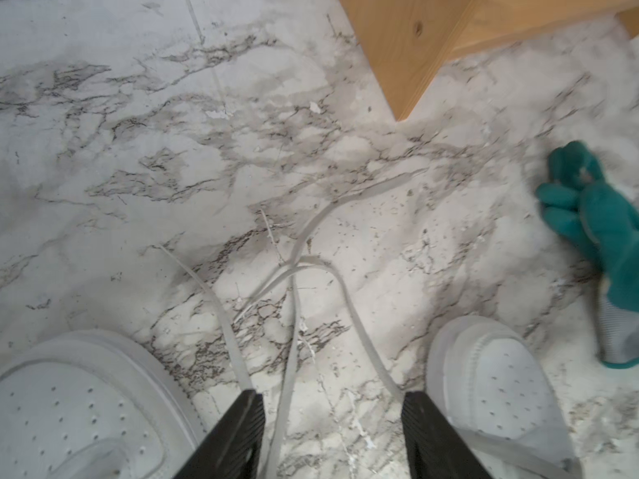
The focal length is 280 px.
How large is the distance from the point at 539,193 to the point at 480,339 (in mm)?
170

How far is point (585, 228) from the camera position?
25.1 cm

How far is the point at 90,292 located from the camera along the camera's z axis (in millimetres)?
206

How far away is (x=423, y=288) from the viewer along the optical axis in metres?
0.24

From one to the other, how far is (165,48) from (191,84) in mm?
37

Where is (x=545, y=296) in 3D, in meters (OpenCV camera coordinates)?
(0.218, 0.051, 0.256)

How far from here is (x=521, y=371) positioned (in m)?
0.18

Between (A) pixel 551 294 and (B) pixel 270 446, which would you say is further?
(A) pixel 551 294

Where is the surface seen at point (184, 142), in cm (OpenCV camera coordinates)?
(-11.1, -7.4, 23.6)

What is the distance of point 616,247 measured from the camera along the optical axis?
9.24 inches

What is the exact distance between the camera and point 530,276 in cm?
25.7

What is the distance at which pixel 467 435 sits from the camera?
167mm

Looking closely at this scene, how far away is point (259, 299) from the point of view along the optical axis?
0.721 ft

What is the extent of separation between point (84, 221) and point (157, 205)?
0.05 m

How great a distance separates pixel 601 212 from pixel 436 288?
0.526 ft

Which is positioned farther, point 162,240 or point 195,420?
point 162,240

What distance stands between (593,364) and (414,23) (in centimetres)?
32.6

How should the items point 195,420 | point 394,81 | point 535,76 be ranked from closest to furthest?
point 195,420
point 394,81
point 535,76

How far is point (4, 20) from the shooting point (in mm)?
236

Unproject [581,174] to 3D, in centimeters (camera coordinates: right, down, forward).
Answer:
(24.8, -5.8, 25.3)

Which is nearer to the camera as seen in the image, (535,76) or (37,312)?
(37,312)

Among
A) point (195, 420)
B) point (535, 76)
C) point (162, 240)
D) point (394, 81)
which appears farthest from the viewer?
point (535, 76)

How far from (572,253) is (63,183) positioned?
0.45 meters
